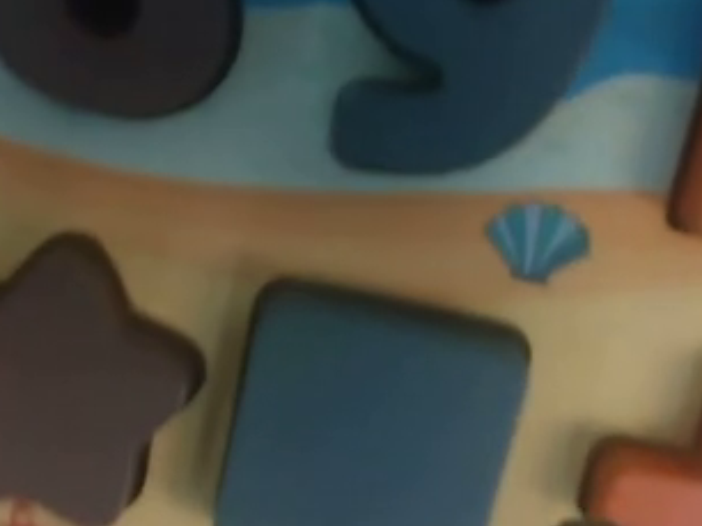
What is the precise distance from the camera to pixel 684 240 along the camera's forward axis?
17.3 centimetres

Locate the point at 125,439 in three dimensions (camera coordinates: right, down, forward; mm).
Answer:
(-29, 22, 174)

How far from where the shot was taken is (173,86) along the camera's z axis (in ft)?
0.539

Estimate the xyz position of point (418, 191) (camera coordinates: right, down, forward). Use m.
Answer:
(0.008, -0.009, 0.172)

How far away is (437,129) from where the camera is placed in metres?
0.165

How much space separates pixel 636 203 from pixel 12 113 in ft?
0.254

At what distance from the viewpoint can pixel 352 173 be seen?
0.172m

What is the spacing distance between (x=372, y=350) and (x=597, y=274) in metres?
0.030

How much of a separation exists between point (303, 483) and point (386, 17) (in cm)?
5.9

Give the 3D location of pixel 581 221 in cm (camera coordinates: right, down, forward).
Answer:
(2.8, -0.5, 17.3)

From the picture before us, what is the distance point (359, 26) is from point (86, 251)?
4.3 centimetres

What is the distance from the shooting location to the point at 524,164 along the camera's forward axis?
17.1 cm

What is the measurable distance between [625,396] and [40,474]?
0.247 ft

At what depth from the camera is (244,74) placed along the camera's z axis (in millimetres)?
170

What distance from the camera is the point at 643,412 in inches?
6.95

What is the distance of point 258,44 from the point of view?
169mm

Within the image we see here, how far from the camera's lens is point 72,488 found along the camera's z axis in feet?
0.577
